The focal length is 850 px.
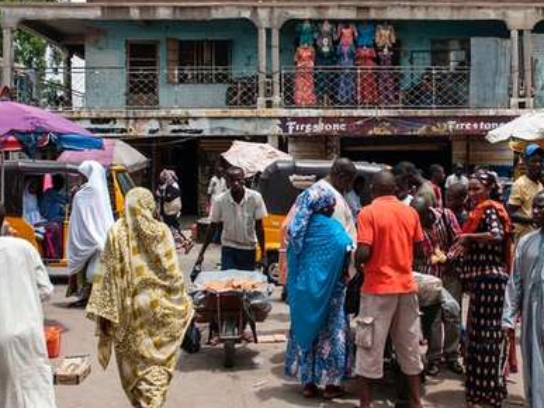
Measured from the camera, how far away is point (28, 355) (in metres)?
4.74

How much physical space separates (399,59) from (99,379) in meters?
17.0

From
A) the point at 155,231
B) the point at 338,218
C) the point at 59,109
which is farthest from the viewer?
the point at 59,109

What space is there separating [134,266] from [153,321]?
0.38m

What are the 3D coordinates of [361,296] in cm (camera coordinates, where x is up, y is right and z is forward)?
(-65, 64, 600)

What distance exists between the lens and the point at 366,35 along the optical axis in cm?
2191

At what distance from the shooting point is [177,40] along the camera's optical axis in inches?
904

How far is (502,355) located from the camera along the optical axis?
20.0 feet

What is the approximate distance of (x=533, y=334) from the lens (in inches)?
205

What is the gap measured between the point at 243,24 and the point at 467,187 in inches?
653

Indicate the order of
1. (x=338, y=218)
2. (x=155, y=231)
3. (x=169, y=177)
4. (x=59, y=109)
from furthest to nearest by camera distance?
(x=59, y=109) → (x=169, y=177) → (x=338, y=218) → (x=155, y=231)

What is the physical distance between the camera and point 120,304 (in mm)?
5583

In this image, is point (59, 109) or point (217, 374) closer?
point (217, 374)

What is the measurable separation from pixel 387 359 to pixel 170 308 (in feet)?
6.61

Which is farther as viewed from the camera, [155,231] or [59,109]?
[59,109]

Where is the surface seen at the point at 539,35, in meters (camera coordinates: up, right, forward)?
(4.34, 6.89, 21.37)

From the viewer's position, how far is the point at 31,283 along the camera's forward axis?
4816 mm

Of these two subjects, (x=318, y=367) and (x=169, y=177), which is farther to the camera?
(x=169, y=177)

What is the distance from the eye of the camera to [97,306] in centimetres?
556

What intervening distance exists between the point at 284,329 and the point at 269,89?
13.2 metres

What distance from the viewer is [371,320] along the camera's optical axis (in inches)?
232

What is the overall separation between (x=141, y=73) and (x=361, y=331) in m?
17.8

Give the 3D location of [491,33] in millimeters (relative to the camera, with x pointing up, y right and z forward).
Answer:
(4633, 5938, 22531)
